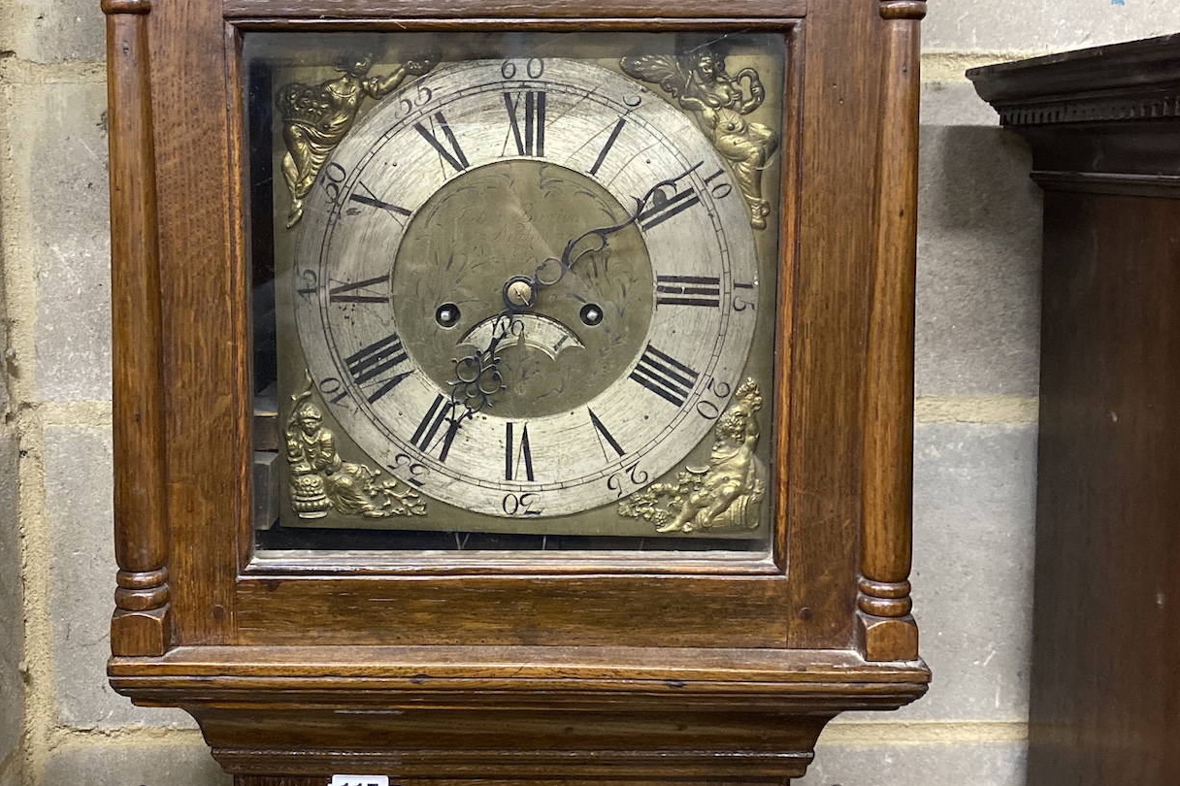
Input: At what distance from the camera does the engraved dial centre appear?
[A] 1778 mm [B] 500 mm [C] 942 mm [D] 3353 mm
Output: [C] 942 mm
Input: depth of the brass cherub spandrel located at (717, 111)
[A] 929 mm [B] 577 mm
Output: [A] 929 mm
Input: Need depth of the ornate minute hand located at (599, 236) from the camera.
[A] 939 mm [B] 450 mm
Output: [A] 939 mm
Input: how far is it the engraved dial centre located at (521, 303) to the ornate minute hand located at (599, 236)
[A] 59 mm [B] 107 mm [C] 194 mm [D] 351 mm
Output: [A] 59 mm
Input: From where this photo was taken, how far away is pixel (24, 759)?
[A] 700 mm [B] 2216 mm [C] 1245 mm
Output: [C] 1245 mm
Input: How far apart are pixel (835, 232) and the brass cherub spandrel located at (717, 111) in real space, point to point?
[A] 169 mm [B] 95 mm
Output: [B] 95 mm
